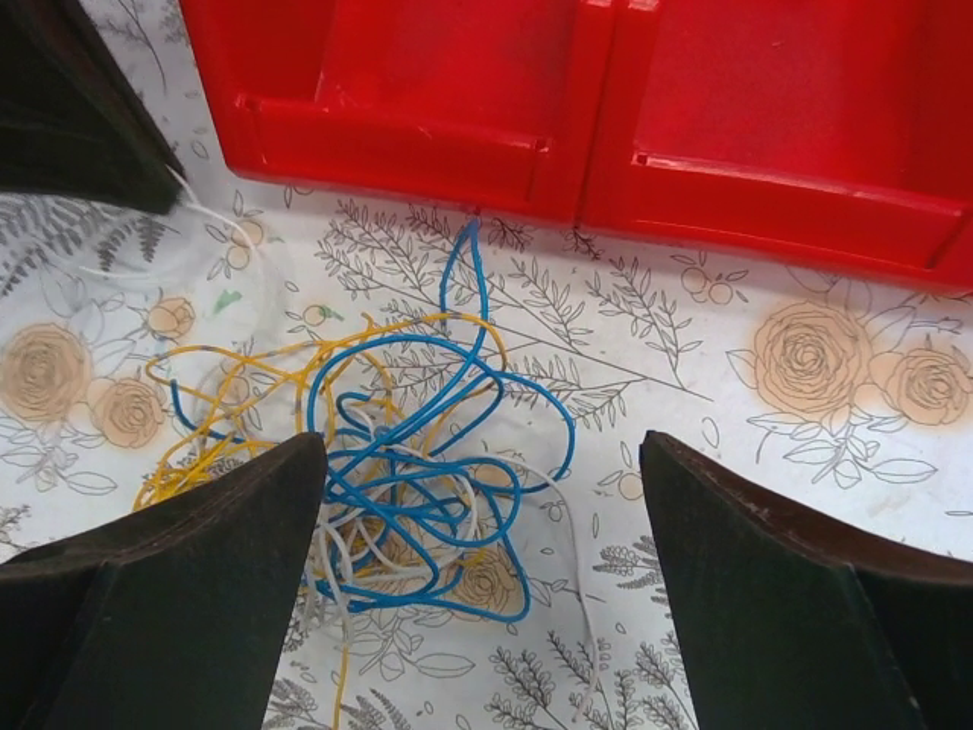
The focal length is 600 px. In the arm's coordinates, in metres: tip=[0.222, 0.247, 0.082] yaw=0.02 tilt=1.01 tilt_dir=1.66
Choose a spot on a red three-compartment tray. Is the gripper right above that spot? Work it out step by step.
Red three-compartment tray: pixel (798, 133)
Going straight down, the gripper lands at: (503, 449)
Gap right in the picture ≈ 0.107 m
Gap up in the picture ≈ 0.113 m
Picture right, in the arm's axes = (cos(yaw), sin(yaw)) = (cos(0.02), sin(0.02)) = (1.000, 0.020)
Picture up, in the arm's axes = (-sin(yaw), cos(yaw)) = (-0.020, 1.000)
Move = gap right × picture right + gap up × picture up = 0.107 × (1.000, 0.020) + 0.113 × (-0.020, 1.000) = (0.105, 0.115) m
New position = tip + move = (0.222, 0.247) + (0.105, 0.115) = (0.327, 0.362) m
Length of the move = √(0.105² + 0.115²) = 0.156 m
Lined up (within 0.02 m)? 0.156 ≥ 0.02, so no
